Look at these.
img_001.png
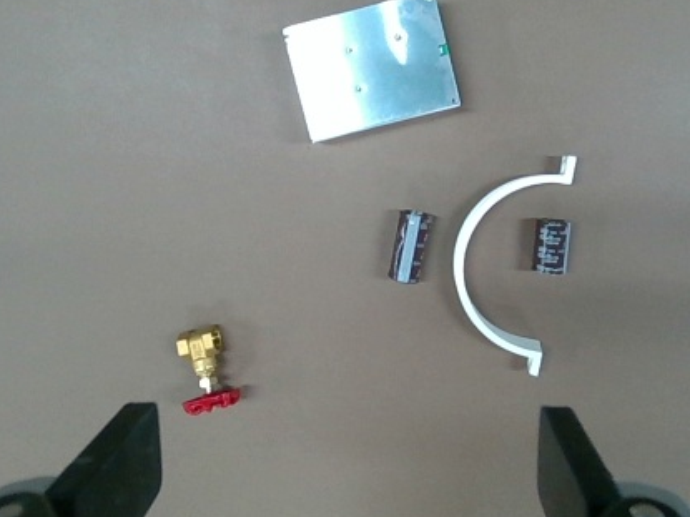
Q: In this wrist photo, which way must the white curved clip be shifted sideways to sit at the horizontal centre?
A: left
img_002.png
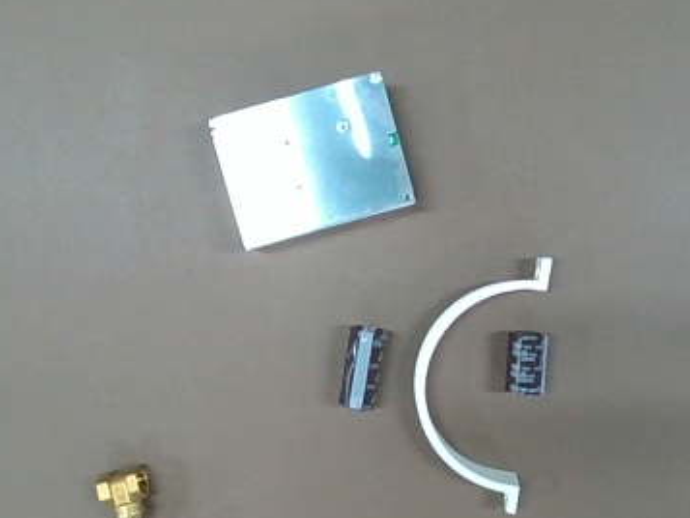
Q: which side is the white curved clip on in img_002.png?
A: right
